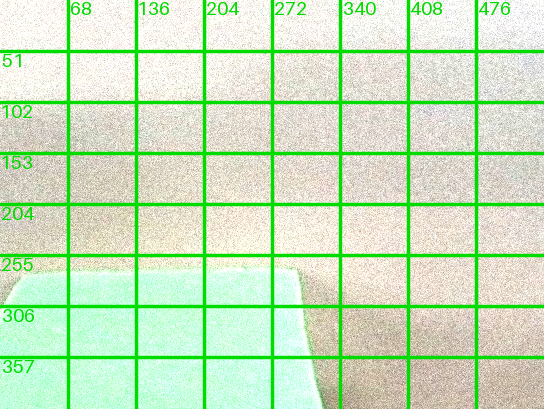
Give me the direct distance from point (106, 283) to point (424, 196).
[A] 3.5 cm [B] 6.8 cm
[B] 6.8 cm
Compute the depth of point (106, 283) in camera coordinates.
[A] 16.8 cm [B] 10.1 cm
[A] 16.8 cm
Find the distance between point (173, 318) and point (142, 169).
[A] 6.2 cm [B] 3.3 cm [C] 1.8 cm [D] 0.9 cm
[B] 3.3 cm
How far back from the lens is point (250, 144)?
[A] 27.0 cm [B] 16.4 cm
[B] 16.4 cm
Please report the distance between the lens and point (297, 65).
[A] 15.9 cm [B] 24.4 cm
[A] 15.9 cm
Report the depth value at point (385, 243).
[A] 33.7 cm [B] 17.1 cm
[B] 17.1 cm
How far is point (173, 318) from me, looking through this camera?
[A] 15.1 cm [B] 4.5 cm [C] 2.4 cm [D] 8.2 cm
[A] 15.1 cm
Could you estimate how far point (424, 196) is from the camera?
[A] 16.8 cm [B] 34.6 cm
[A] 16.8 cm
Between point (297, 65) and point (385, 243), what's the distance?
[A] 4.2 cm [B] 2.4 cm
[A] 4.2 cm
